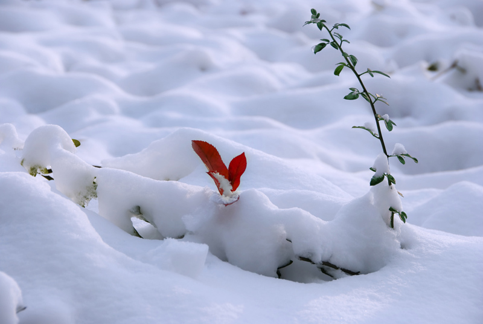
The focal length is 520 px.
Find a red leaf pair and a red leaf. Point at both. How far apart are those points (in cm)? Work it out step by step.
Red leaf pair: pixel (220, 166), depth ≈ 53.3 cm
Red leaf: pixel (236, 170), depth ≈ 52.7 cm
Difference in the image plane ≈ 1.7 cm
Depth difference = 53.3 - 52.7 = 0.6 cm
Straight-line distance = sqrt(difference in the image plane^2 + depth difference^2) = sqrt(1.7^2 + 0.6^2) = 1.8 cm
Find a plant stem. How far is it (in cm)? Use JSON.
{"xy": [364, 91], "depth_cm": 54.6}
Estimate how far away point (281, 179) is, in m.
0.706
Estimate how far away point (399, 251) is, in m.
0.532
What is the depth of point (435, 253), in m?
0.530
